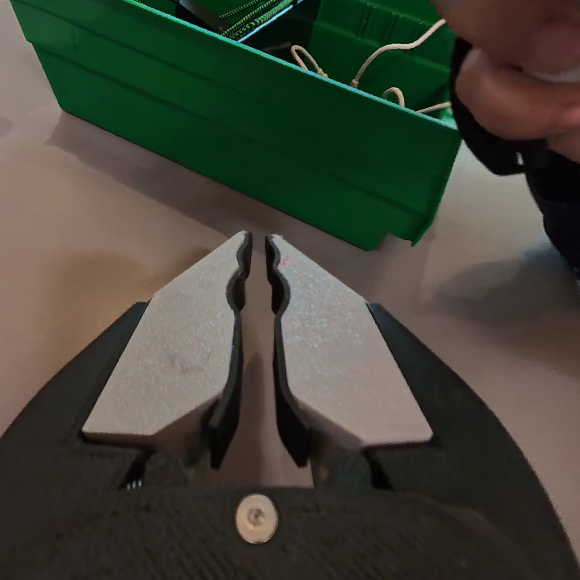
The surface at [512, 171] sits 14.9 cm from the camera.
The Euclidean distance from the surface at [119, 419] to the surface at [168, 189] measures 20.8 cm.
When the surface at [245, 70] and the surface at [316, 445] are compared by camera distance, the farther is the surface at [245, 70].
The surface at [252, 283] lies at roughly 21.6 cm from the camera.
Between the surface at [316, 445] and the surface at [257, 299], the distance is 14.3 cm.
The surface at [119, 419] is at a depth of 6.5 cm.
